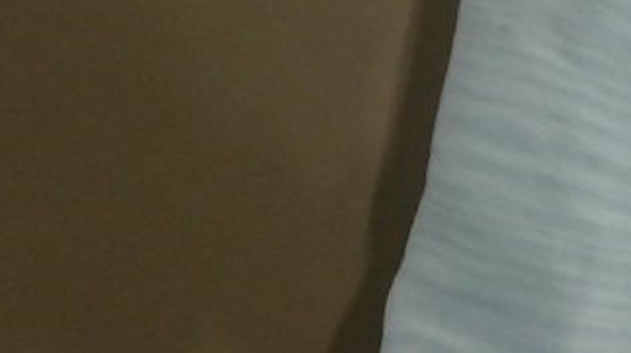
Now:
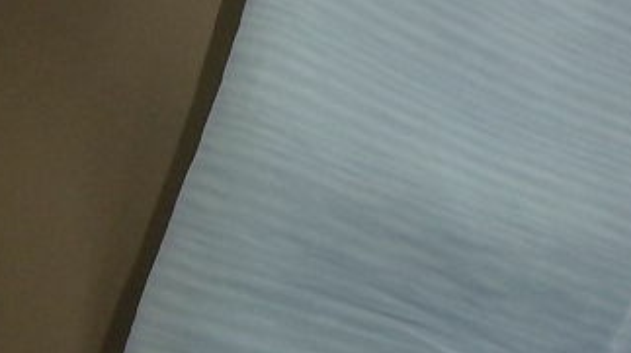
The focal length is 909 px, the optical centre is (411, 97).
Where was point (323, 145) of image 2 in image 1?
out of view
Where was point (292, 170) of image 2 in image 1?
out of view
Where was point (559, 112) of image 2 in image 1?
out of view
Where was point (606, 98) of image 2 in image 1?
out of view
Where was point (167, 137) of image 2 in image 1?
out of view
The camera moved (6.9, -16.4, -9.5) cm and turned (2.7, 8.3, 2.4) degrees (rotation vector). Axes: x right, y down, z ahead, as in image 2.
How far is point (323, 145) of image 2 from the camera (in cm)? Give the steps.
Same point in image 1: out of view, so can't triangulate
Depth ≈ 28.9 cm
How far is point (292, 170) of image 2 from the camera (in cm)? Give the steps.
Same point in image 1: out of view, so can't triangulate
Depth ≈ 28.5 cm
